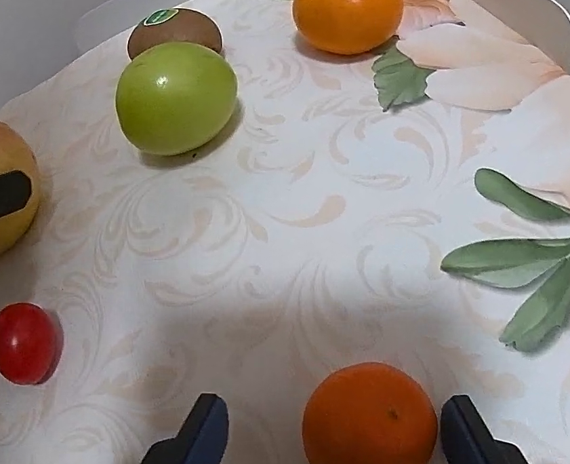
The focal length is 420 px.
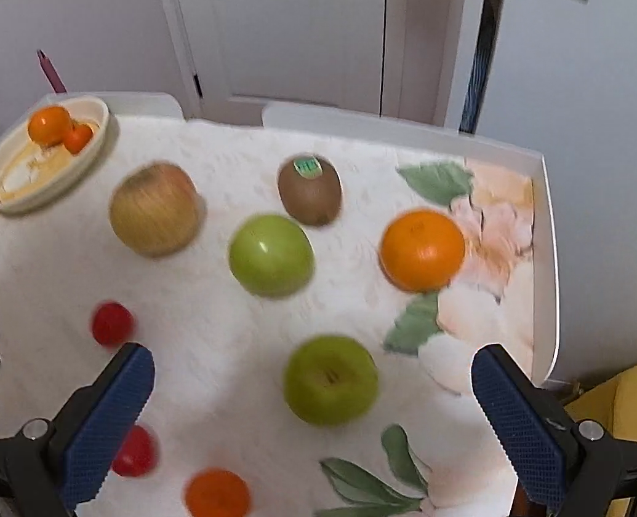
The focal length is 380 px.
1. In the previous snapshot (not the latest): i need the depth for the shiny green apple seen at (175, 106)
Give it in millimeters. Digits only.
162
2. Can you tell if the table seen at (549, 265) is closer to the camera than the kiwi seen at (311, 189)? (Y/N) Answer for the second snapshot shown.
Y.
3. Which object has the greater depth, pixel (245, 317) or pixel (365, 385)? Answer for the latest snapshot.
pixel (245, 317)
